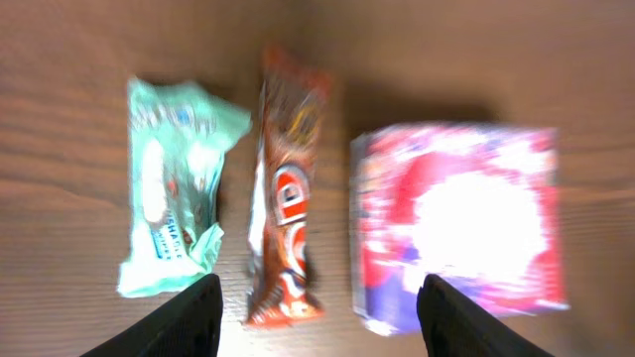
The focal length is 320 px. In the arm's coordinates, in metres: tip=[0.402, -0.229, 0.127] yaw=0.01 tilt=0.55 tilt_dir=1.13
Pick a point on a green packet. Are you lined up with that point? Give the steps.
Green packet: pixel (186, 125)
Going straight down, the gripper lands at: (275, 242)
Error right in the image ≈ -0.049 m
Error up in the image ≈ 0.064 m
Image right, in the arm's axes = (cos(yaw), sin(yaw)) = (cos(0.01), sin(0.01)) = (1.000, 0.010)
Image up, in the arm's axes = (-sin(yaw), cos(yaw)) = (-0.010, 1.000)
Move = error right × image right + error up × image up = -0.049 × (1.000, 0.010) + 0.064 × (-0.010, 1.000) = (-0.050, 0.064) m
Goal = tip + move = (0.402, -0.229) + (-0.050, 0.064) = (0.352, -0.165) m
Length of the move = √((-0.050)² + 0.064²) = 0.081 m
Lined up (within 0.02 m)? 0.081 ≥ 0.02, so no
